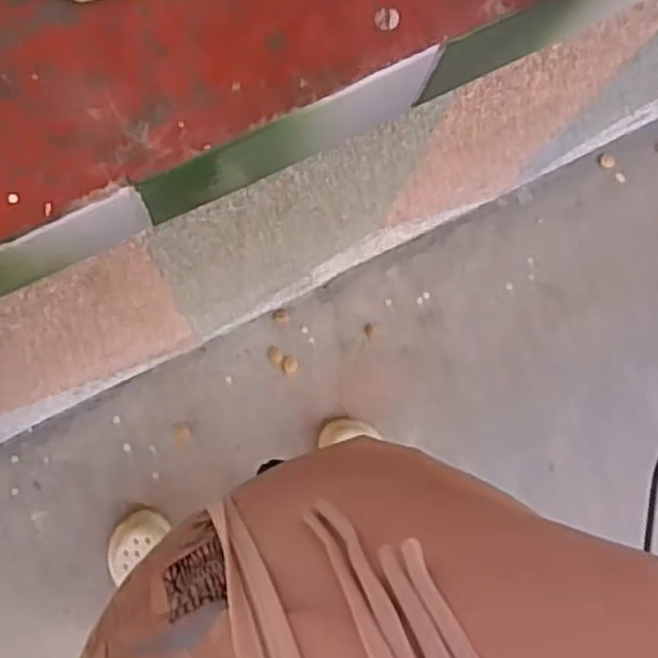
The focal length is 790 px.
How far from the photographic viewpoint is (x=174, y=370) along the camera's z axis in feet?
4.059

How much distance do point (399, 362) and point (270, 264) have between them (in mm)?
424

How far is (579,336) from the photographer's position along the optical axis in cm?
132.9

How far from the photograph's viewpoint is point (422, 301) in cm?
129.9

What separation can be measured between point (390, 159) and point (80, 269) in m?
0.304

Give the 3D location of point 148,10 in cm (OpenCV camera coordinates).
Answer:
(-7.8, -13.7, 33.2)

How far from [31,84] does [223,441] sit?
979mm

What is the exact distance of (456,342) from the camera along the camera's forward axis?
129.5 cm

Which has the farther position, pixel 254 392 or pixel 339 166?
pixel 254 392

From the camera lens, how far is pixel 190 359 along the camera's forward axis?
1.243 m

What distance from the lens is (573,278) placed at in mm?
1327

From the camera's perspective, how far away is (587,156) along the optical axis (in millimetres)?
1337

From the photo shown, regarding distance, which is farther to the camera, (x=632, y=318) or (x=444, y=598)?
(x=632, y=318)

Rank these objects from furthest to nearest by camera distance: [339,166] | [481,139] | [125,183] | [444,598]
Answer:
1. [481,139]
2. [339,166]
3. [125,183]
4. [444,598]

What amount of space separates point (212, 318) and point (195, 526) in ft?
2.510

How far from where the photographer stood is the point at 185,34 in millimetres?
333

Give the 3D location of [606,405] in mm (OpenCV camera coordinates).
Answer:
(456, 124, 1326)

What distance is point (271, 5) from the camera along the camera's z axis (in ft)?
1.109

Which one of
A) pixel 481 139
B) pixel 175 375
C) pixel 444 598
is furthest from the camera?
pixel 175 375

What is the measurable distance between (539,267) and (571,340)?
0.132m

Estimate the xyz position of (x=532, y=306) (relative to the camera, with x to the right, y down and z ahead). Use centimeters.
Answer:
(33.6, -4.0, 132.0)

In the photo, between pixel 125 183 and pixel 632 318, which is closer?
pixel 125 183

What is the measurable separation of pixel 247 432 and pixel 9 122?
3.215 ft
